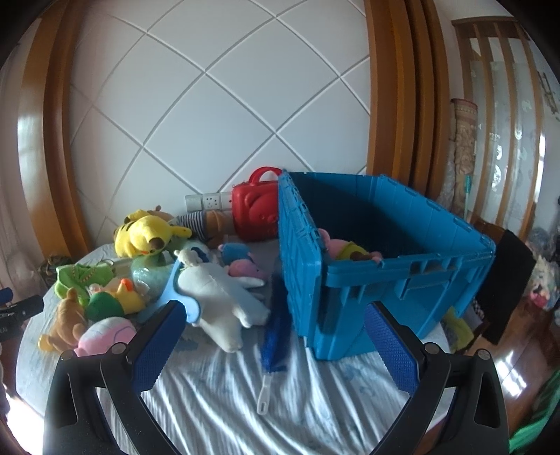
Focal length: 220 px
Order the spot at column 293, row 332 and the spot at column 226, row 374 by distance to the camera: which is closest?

The spot at column 226, row 374

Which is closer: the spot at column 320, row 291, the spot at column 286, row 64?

The spot at column 320, row 291

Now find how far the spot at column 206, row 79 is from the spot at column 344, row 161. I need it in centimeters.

Approx. 73.8 cm

